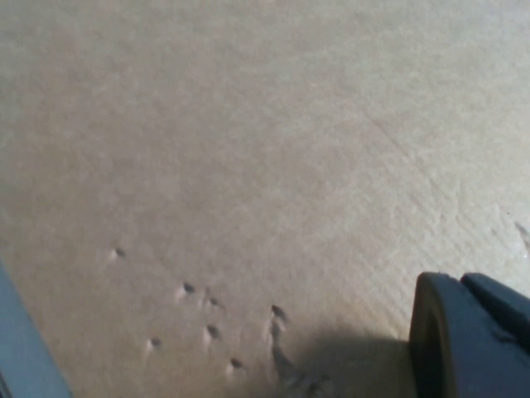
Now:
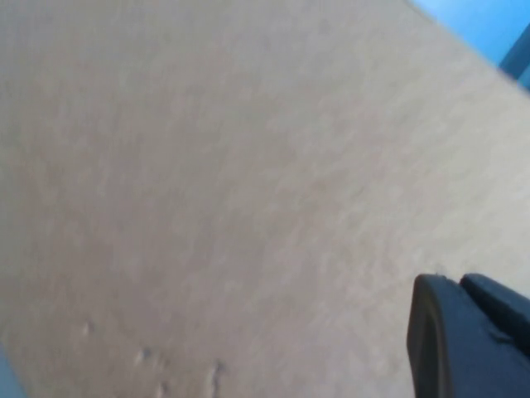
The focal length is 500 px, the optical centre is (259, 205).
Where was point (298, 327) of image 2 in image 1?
[368, 276]
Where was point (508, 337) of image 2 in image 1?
on the gripper
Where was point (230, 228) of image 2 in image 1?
[283, 159]
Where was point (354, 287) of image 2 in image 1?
[427, 237]
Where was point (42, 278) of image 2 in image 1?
[60, 189]
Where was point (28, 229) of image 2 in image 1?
[43, 132]
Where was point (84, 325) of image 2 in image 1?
[112, 249]
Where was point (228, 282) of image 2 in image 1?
[283, 217]
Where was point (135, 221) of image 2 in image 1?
[172, 139]
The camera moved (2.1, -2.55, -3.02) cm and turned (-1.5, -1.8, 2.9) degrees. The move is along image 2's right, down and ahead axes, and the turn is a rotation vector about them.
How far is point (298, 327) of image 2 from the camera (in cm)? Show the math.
Same point in image 1: (368, 276)
Lens distortion: small
With the camera's turn undone = (368, 276) rotated by (1.5, 1.8, -2.9) degrees = (387, 257)
Parallax in x = 387 - 298 = 89 px
Pixels from centre = 387 - 259 = 128 px
Depth = (focal length * move right - pixels from centre * move ahead) / parallax = (500 * 2.1 - 128 * (-3.02)) / 89 = (1050 - (-386.56)) / 89 = 1436.56 / 89 = 16.1 cm
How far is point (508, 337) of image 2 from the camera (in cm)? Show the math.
Same point in image 1: it moves with the camera, so can't triangulate
Depth ~ 8.8 cm
